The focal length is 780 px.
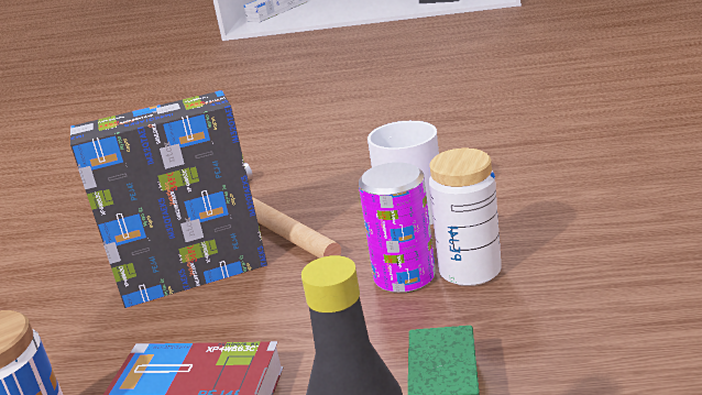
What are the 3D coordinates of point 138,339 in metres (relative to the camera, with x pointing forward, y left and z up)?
(0.799, 0.215, -0.144)

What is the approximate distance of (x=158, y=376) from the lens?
692mm

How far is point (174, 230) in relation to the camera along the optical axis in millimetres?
835

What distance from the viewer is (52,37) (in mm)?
2087

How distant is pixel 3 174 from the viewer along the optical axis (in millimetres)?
1257

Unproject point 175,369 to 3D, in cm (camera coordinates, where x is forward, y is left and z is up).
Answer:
(69.8, 15.5, -15.2)

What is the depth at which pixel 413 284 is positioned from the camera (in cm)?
79.1

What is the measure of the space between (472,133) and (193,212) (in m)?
0.470

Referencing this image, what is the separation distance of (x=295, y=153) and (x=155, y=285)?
371 mm

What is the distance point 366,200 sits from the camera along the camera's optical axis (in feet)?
2.494

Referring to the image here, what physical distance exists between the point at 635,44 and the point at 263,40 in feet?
2.675

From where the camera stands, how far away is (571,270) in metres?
0.791

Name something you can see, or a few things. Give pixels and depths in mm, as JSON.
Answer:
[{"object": "jar", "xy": [3, 386], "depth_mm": 595}, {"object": "bottle", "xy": [348, 371], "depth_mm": 436}, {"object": "sponge", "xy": [442, 379], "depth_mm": 623}, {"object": "can", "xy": [397, 227], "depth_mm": 759}]

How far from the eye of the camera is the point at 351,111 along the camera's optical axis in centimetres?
128.3
